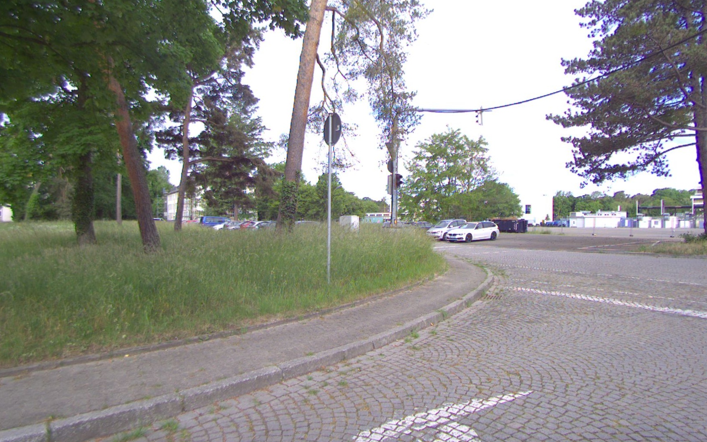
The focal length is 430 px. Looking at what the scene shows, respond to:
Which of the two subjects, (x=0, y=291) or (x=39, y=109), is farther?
(x=39, y=109)

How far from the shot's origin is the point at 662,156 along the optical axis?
1150 inches

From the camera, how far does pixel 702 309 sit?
756 centimetres

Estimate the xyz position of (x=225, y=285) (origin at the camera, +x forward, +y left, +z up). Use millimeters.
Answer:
(6503, 1976, -948)

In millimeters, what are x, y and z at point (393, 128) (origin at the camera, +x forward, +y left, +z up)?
(14444, -1357, 2991)

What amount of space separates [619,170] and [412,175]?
713 inches

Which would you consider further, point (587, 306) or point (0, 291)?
point (587, 306)

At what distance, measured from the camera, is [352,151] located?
16.2 meters

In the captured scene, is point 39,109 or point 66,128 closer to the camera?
point 66,128

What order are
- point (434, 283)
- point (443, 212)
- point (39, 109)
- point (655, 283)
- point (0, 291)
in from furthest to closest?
1. point (443, 212)
2. point (39, 109)
3. point (655, 283)
4. point (434, 283)
5. point (0, 291)

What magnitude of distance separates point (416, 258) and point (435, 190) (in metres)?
30.8

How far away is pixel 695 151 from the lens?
2457cm

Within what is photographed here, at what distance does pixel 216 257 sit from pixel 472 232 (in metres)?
25.8

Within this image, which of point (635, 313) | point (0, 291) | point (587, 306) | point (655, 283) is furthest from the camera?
point (655, 283)

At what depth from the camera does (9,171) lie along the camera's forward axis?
13.0 meters

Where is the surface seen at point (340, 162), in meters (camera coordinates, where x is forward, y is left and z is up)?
(17.00, 0.51, 2.26)

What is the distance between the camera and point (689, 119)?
80.8 ft

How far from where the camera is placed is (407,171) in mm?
40583

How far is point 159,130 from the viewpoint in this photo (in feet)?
95.8

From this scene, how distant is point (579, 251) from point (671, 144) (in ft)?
40.9

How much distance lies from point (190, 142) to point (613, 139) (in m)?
27.7

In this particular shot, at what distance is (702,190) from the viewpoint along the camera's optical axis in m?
24.6

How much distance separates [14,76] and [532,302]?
352 inches
